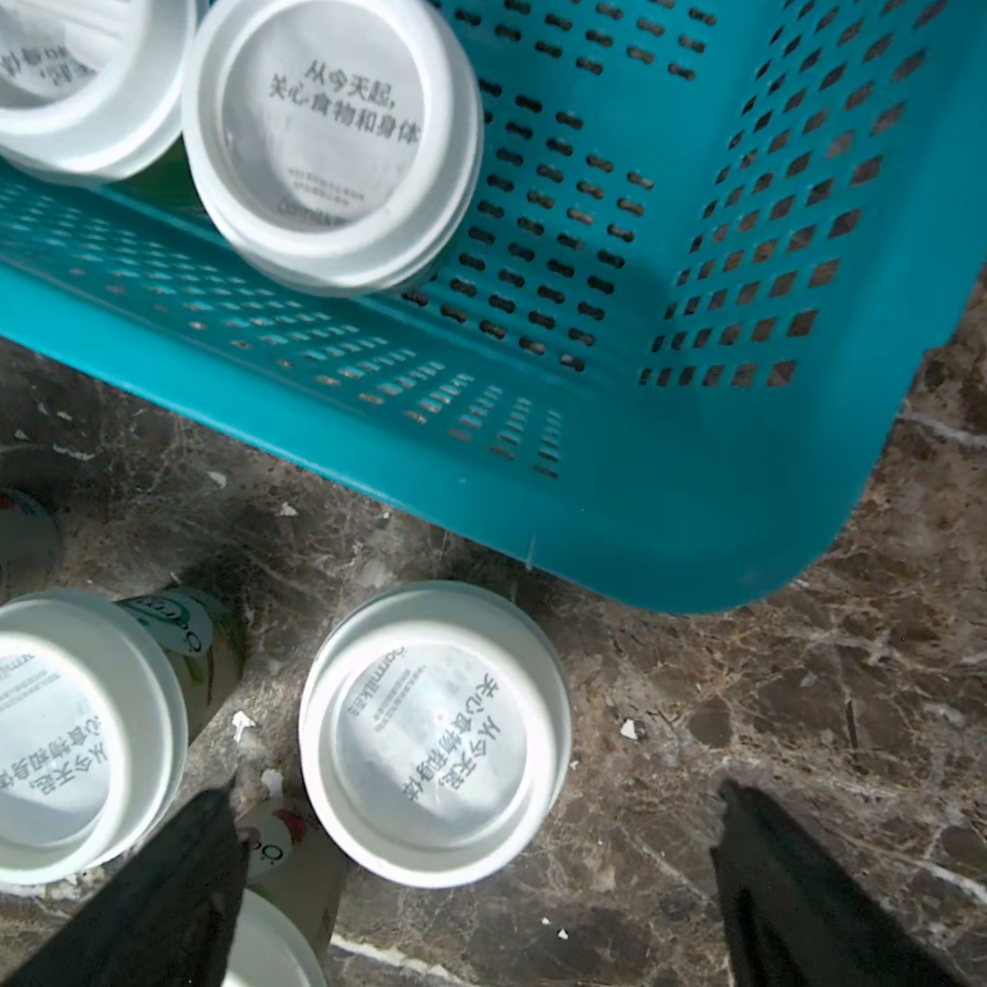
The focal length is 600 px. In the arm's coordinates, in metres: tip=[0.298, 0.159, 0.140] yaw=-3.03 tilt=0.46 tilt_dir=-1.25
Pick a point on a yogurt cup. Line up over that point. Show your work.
Yogurt cup: pixel (435, 694)
Where the gripper would land: (497, 685)
Gap right in the image: about -0.017 m
Gap up in the image: about -0.005 m
Image right, in the arm's axes = (cos(yaw), sin(yaw)) = (cos(-3.03), sin(-3.03)) = (-0.994, -0.111)
Image up, in the arm's axes = (-sin(yaw), cos(yaw)) = (0.111, -0.994)
Move = gap right * image right + gap up * image up = -0.017 * (-0.994, -0.111) + (-0.005) * (0.111, -0.994) = (0.016, 0.007) m
Goal = tip + move = (0.298, 0.159) + (0.016, 0.007) = (0.314, 0.166) m
Length of the move = sqrt(0.016^2 + 0.007^2) = 0.017 m
Lined up to begin with (within 0.02 m)? 0.017 < 0.02, so yes
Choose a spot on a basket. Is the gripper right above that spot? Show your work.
Basket: pixel (768, 100)
Where the gripper would land: (497, 685)
Gap right in the image: about 0.076 m
Gap up in the image: about 0.151 m
Image right, in the arm's axes = (cos(yaw), sin(yaw)) = (cos(-3.03), sin(-3.03)) = (-0.994, -0.111)
Image up, in the arm's axes = (-sin(yaw), cos(yaw)) = (0.111, -0.994)
Move = gap right * image right + gap up * image up = 0.076 * (-0.994, -0.111) + 0.151 * (0.111, -0.994) = (-0.059, -0.159) m
Goal = tip + move = (0.298, 0.159) + (-0.059, -0.159) = (0.239, 0.000) m
Length of the move = sqrt((-0.059)^2 + (-0.159)^2) = 0.170 m
Lined up (within 0.02 m)? 0.170 >= 0.02, so no
